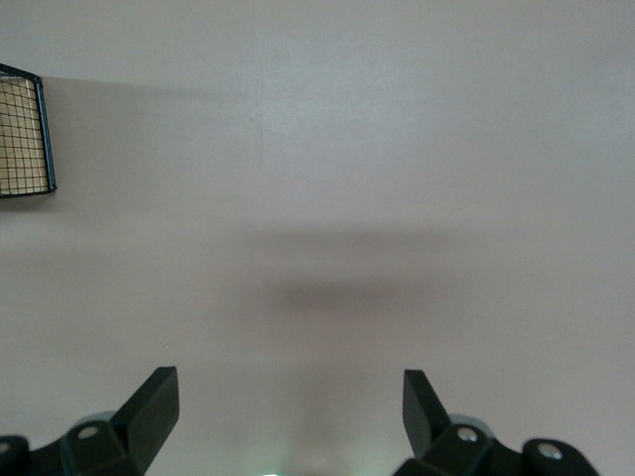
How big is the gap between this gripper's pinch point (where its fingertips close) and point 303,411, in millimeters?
497

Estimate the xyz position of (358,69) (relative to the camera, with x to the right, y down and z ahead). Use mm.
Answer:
(51, -224, 505)

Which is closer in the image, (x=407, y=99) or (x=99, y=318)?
(x=407, y=99)

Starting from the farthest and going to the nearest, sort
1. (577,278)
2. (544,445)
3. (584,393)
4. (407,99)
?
1. (584,393)
2. (577,278)
3. (407,99)
4. (544,445)

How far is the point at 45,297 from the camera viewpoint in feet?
1.904

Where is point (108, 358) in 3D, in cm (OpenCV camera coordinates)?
(-33.3, 18.7, 60.0)

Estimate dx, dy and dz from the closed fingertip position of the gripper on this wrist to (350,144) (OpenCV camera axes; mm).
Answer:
(53, -190, 361)

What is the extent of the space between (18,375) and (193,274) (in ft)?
1.123

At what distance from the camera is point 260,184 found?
1.765ft

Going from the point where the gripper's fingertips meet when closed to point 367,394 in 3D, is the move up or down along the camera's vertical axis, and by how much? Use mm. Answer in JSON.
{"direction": "down", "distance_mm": 184}

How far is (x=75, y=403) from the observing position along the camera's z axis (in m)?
0.617

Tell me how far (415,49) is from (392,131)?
0.353ft

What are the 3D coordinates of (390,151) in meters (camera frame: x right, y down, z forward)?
(0.096, -0.121, 0.525)

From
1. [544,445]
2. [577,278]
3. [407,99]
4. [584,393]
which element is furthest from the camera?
[584,393]

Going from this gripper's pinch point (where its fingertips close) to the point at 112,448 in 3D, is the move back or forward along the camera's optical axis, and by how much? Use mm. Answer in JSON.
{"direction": "back", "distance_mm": 60}

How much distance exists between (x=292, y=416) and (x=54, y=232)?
1.500 ft

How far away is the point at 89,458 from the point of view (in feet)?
0.316

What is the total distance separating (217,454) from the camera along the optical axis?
24.88 inches

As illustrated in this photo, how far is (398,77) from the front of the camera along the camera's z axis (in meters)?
0.505

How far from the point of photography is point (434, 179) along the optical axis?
0.532 m

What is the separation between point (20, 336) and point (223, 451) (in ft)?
1.213

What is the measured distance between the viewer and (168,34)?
0.500 m

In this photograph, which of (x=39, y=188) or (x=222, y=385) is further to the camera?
(x=222, y=385)

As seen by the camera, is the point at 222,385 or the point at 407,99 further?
the point at 222,385

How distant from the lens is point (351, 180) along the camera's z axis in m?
0.534

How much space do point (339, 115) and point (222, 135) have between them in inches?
6.38

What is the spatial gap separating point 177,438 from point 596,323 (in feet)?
2.245
